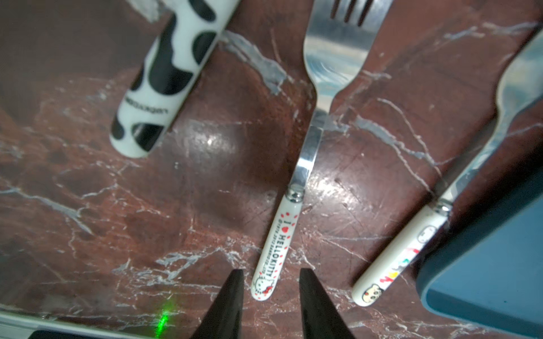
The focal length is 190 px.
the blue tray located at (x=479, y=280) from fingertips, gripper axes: Right 5.5in; down 1.3in; forward 0.8in.
